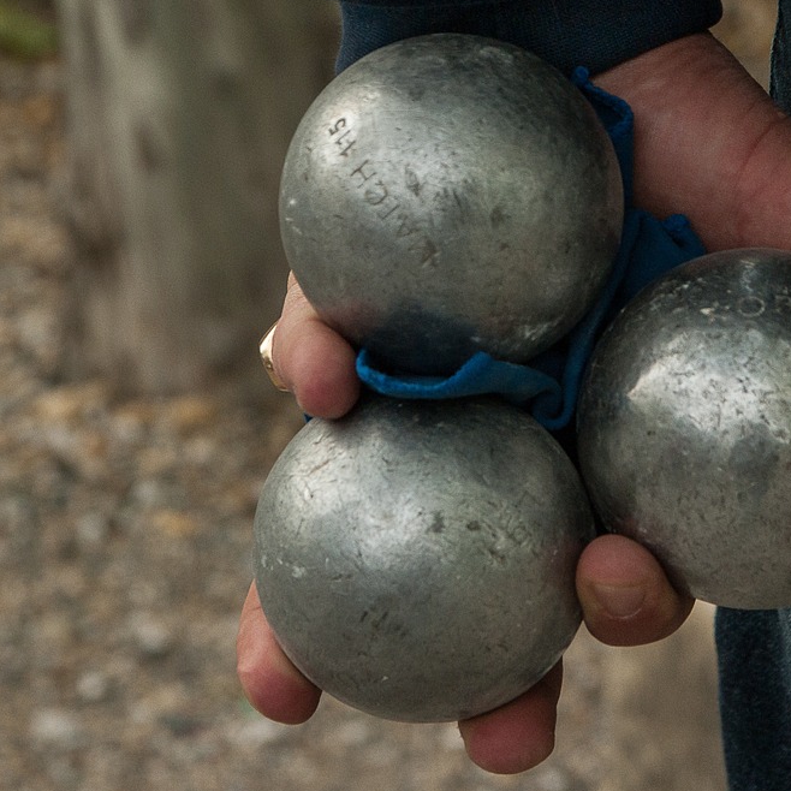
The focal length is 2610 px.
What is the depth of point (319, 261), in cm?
54.7
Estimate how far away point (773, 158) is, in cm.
58.5
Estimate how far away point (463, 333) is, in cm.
54.7
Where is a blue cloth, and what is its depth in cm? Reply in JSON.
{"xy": [577, 346], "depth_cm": 57.5}
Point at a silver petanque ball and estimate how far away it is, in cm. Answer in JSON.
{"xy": [757, 427], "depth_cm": 52.8}
